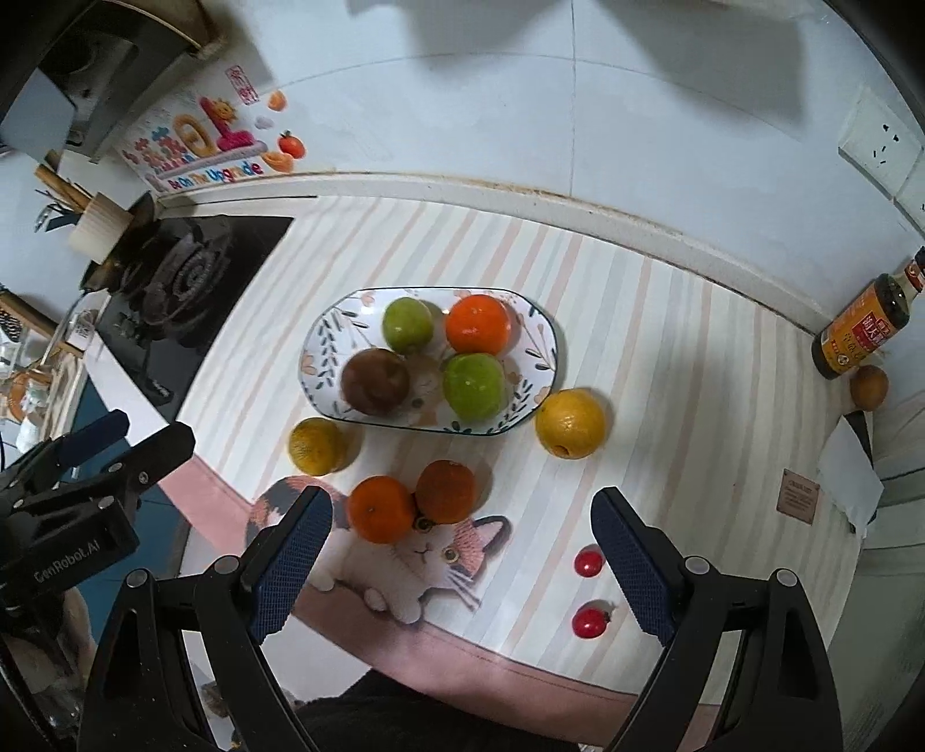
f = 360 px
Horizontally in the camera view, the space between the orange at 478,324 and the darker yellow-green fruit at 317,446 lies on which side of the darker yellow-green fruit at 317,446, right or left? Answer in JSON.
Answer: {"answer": "right"}
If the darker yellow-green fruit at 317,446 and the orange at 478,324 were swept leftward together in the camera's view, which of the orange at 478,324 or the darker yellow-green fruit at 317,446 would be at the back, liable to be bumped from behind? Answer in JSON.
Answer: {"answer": "the orange"}
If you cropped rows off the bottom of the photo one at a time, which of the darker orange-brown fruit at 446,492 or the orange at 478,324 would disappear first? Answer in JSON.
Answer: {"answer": "the darker orange-brown fruit"}
